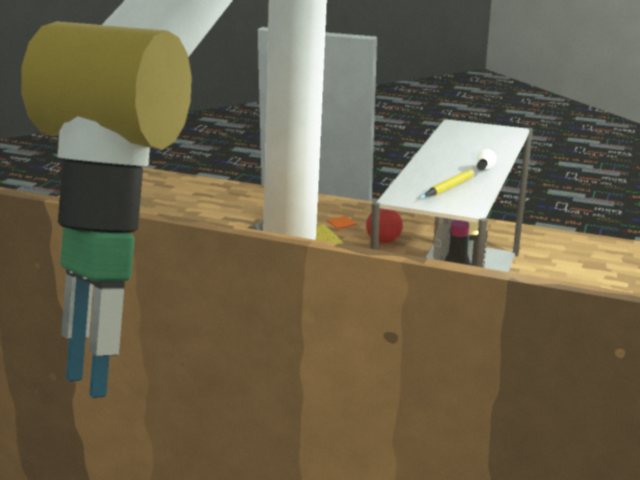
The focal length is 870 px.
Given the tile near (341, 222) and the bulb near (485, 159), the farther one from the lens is the tile.
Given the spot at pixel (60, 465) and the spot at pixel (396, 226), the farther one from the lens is the spot at pixel (396, 226).
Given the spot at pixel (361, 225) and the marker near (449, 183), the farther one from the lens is the spot at pixel (361, 225).
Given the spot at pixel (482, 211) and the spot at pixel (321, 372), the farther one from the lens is the spot at pixel (482, 211).
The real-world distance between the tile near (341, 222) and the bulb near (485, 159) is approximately 0.6 m.
